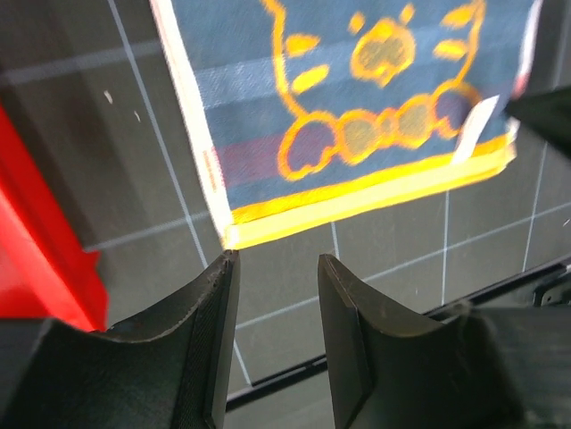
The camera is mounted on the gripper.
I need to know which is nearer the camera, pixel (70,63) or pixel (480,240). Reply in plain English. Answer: Looking at pixel (70,63) and pixel (480,240), what sits nearer the lens is pixel (70,63).
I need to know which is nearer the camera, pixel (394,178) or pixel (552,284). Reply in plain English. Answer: Looking at pixel (394,178) and pixel (552,284), what sits nearer the lens is pixel (394,178).
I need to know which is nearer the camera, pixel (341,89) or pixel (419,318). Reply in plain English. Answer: Looking at pixel (341,89) and pixel (419,318), what sits nearer the lens is pixel (419,318).
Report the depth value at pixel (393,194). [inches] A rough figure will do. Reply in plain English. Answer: Pixel (393,194) has a depth from the camera of 11 inches.
